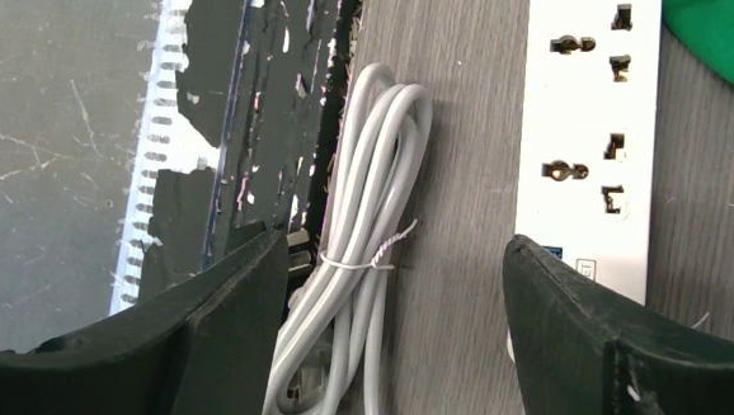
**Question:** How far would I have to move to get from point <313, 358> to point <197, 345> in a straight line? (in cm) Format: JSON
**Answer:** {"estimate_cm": 18.0}

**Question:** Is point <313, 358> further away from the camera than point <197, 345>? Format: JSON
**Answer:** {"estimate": true}

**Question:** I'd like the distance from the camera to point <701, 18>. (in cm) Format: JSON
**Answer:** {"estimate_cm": 19.9}

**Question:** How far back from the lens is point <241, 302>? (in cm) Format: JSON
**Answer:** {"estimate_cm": 11.3}

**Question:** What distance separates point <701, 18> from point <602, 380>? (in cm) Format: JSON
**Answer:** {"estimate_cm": 18.5}

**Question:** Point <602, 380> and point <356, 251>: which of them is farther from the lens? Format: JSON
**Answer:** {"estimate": "point <356, 251>"}

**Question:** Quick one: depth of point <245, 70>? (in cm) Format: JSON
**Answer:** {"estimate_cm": 31.0}

